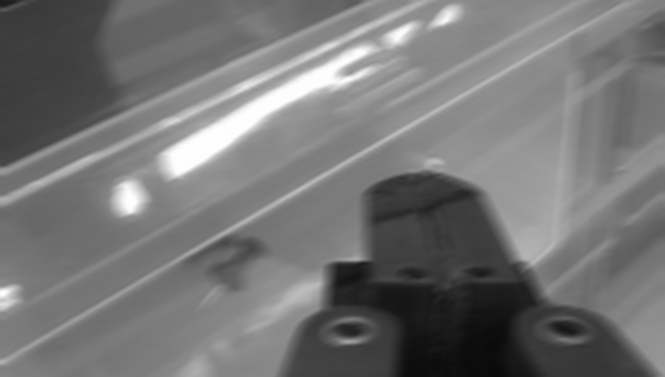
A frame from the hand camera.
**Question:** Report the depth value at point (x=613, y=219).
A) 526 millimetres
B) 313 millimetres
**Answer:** B) 313 millimetres

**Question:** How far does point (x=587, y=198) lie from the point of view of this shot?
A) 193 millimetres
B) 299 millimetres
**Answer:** B) 299 millimetres

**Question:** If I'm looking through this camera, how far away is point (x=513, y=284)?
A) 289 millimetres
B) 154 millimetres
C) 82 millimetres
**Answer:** C) 82 millimetres

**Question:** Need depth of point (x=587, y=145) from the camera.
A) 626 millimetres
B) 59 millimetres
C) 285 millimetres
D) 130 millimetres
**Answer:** C) 285 millimetres

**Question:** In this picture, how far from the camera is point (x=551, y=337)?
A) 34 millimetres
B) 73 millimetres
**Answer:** B) 73 millimetres

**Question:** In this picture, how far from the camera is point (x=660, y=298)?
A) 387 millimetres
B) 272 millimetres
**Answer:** A) 387 millimetres

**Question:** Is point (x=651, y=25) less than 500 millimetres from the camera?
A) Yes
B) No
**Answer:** A) Yes

